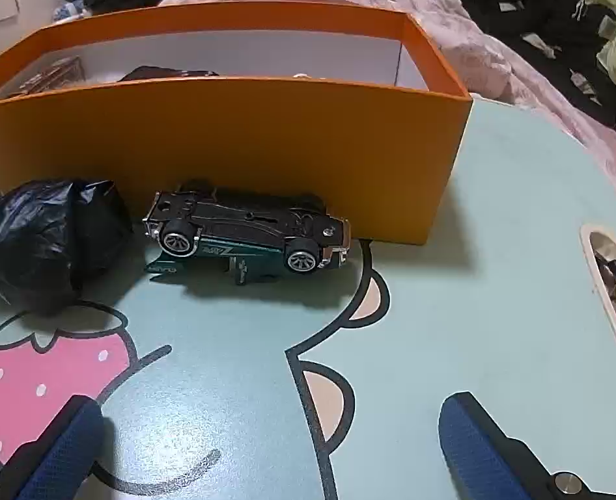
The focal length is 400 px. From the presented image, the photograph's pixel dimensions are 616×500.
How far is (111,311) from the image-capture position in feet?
0.43

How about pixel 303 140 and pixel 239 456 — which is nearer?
pixel 239 456

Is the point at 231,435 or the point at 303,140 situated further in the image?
the point at 303,140

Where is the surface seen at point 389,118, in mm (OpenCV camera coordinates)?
(27, -42, 123)

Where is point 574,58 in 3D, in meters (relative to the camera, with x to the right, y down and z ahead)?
(0.739, -0.540, 0.829)

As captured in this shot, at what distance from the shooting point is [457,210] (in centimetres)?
18.1

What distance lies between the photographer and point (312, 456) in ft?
0.34

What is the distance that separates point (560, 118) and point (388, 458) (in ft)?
2.22

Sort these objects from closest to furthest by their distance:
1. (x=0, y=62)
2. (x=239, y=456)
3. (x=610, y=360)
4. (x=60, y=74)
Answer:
(x=239, y=456) < (x=610, y=360) < (x=0, y=62) < (x=60, y=74)

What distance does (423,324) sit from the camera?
0.14 m

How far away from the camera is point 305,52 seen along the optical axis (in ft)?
0.71

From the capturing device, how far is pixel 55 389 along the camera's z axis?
108 millimetres

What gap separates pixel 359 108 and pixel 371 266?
0.201 ft

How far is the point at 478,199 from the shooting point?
0.622 ft

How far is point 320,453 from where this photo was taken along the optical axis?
104 millimetres

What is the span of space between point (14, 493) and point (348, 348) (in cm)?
10.5

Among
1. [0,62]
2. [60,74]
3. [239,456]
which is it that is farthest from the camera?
[60,74]

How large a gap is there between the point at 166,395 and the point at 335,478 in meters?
0.06

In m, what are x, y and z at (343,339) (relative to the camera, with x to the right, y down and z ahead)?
(0.012, 0.029, 0.131)

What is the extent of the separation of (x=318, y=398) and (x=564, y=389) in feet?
0.30

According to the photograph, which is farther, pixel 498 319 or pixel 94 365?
pixel 498 319

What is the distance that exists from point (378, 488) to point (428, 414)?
0.03 meters

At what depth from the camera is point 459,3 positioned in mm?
865
